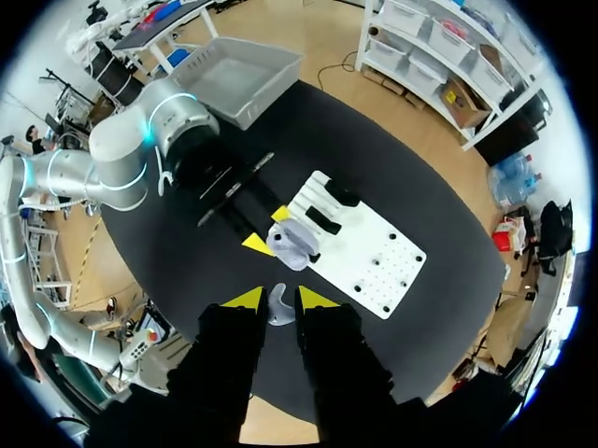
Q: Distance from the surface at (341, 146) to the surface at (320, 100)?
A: 13.7 cm
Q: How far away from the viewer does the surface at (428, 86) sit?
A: 91.8 cm
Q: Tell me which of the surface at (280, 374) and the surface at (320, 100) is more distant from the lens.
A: The surface at (320, 100)
